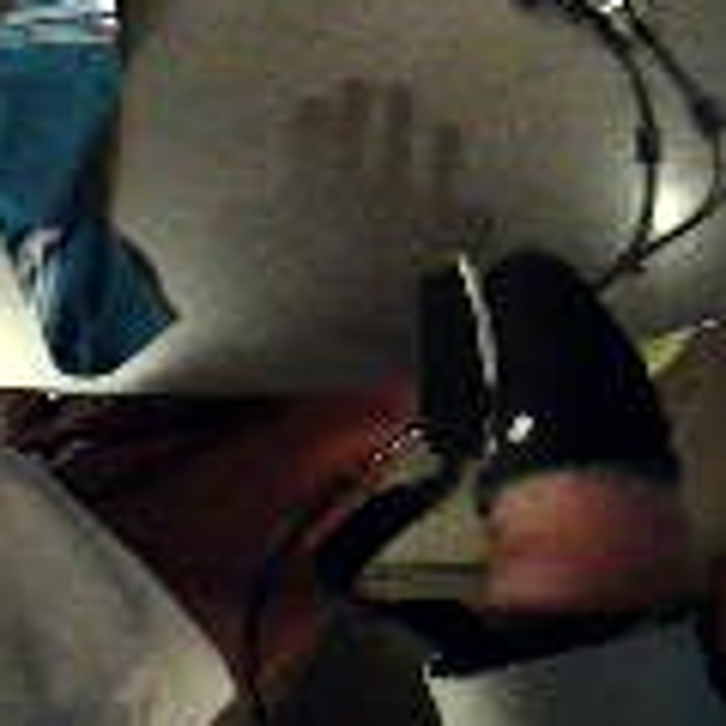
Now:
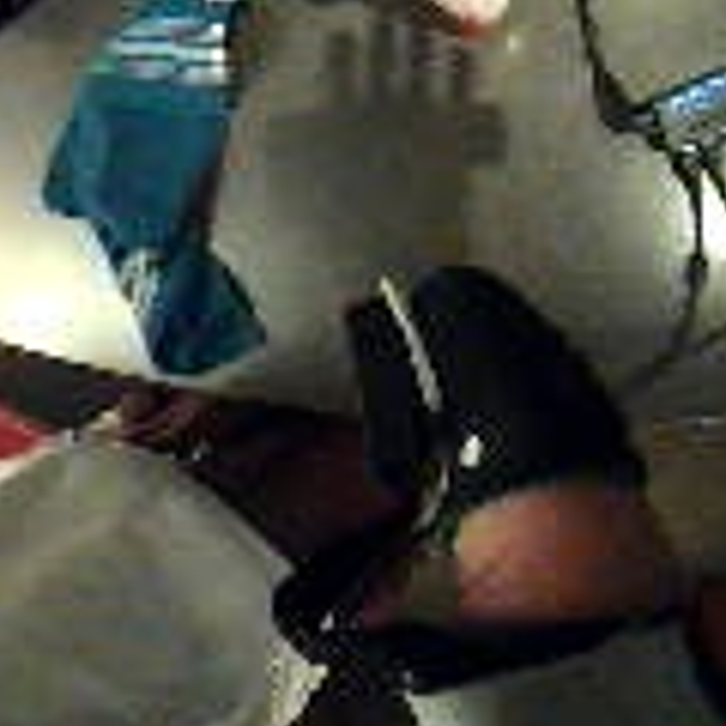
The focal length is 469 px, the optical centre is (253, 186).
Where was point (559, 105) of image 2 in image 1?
out of view
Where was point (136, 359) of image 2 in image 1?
[39, 363]
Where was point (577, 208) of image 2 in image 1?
[505, 99]
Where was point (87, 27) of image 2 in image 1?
out of view
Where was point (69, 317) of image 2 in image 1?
out of view
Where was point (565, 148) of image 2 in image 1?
[478, 38]
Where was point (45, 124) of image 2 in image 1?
out of view
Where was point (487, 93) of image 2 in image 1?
out of view
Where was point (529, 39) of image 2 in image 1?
out of view
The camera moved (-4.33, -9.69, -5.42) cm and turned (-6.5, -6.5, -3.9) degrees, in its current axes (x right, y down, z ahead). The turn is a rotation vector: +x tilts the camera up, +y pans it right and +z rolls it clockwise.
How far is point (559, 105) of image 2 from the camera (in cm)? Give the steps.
In image 1: out of view, so can't triangulate
Depth by eye ≈ 32.8 cm
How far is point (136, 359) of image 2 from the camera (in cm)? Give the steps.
In image 1: (39, 363)
Lens distortion: too large to triangulate
Depth by eye ≈ 61.8 cm
